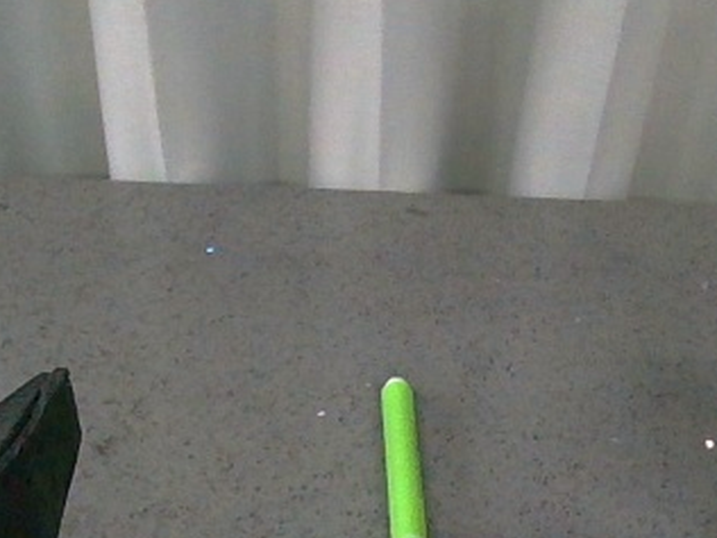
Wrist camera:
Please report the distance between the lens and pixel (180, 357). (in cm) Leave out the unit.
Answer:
50
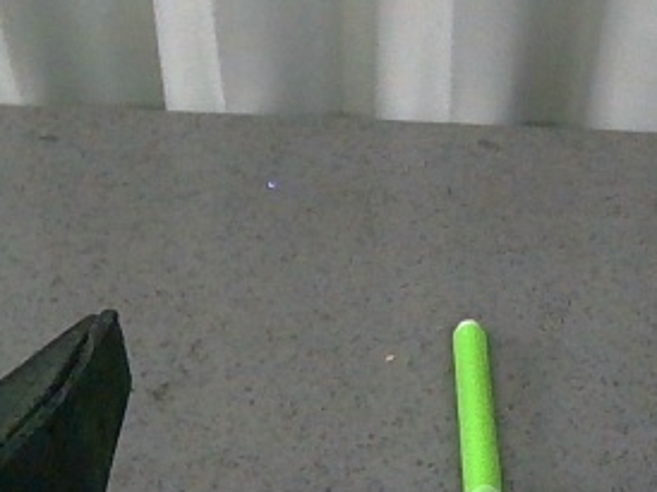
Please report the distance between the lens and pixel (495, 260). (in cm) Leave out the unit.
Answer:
53
